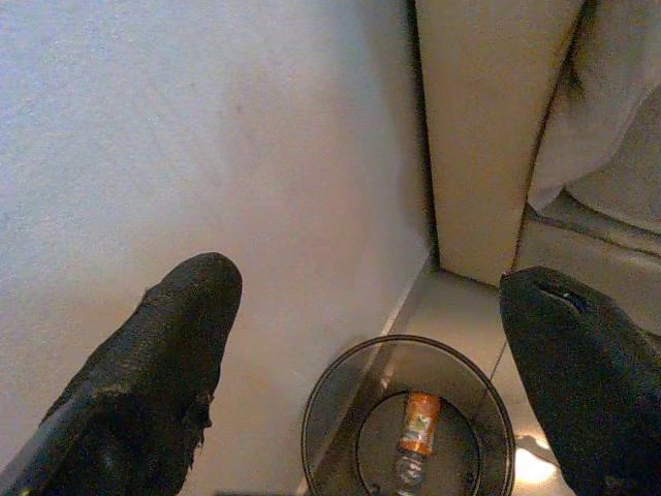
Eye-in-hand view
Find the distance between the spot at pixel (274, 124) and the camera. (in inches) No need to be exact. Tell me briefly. I'd estimate 12 inches.
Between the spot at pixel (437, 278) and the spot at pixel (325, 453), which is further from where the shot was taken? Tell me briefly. The spot at pixel (437, 278) is deeper.
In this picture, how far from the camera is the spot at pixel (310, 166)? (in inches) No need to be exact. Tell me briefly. Depth: 14 inches.
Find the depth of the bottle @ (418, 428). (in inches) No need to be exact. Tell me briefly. About 27 inches from the camera.
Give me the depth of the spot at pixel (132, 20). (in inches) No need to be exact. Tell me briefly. It's roughly 8 inches from the lens.
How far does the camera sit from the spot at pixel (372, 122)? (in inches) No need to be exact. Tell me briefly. That's 17 inches.
